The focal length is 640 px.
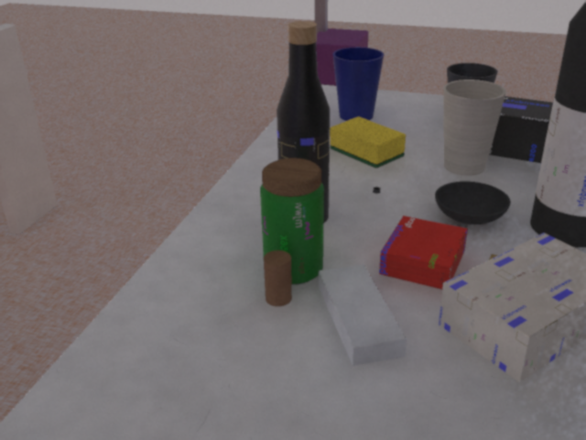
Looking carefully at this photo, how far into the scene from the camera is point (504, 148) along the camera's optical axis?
913 millimetres

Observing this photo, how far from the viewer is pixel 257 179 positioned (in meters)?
0.875

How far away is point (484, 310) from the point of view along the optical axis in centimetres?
54.7

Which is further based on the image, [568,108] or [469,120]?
[469,120]

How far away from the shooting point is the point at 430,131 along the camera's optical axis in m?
1.006

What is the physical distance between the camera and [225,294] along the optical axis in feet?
2.140

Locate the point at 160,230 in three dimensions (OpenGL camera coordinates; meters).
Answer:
(-0.513, -0.041, -2.483)

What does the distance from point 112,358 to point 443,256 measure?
336mm

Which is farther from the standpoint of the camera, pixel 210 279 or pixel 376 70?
pixel 376 70

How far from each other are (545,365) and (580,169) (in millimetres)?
229

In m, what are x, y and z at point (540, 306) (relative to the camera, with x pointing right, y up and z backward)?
(0.212, -0.074, -0.547)

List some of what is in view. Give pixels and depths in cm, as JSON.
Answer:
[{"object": "cylinder", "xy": [277, 278], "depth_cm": 61.6}, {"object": "bottle", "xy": [304, 106], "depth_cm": 68.8}, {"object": "cup", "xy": [357, 81], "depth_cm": 100.0}]

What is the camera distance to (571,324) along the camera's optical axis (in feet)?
1.810

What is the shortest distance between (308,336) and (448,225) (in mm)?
215

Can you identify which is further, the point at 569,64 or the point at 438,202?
the point at 438,202

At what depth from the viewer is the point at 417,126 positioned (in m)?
1.026

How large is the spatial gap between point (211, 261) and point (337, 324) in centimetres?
17.7

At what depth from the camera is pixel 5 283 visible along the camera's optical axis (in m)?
2.199
